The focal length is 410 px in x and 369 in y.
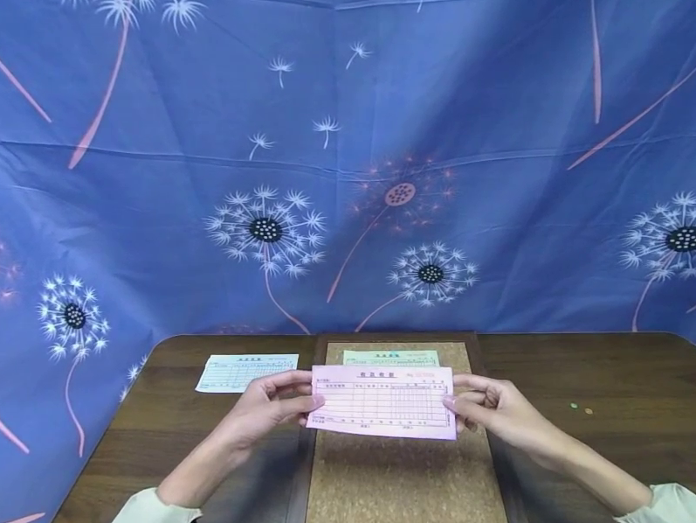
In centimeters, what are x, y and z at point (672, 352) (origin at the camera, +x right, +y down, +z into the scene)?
(58.7, 18.3, 71.4)

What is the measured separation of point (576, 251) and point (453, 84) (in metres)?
0.370

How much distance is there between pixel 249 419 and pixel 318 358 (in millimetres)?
311

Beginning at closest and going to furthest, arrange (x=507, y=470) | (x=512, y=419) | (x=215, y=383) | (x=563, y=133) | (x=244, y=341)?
(x=512, y=419) < (x=563, y=133) < (x=507, y=470) < (x=215, y=383) < (x=244, y=341)

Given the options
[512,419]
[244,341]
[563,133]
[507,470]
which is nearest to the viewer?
[512,419]

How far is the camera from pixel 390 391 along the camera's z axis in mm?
471

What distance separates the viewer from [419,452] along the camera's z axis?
1.881 feet

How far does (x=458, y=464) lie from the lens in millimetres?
554

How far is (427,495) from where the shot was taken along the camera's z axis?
0.525 m

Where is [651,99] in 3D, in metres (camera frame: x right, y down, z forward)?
(0.353, -0.208, 0.465)

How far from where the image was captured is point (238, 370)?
2.406ft

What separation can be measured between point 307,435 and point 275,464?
0.060 m

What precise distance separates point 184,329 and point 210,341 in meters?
0.057

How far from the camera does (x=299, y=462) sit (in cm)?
57.1

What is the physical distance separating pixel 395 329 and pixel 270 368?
0.804ft

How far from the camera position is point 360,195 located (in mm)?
535

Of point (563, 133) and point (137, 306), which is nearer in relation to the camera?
point (563, 133)

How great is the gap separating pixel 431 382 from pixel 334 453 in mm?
220

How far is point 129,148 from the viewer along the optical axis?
0.491 metres

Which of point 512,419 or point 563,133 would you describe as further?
point 563,133

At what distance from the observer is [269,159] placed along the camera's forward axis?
521 millimetres

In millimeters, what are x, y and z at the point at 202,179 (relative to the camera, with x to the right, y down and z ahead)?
(-189, -119, 535)
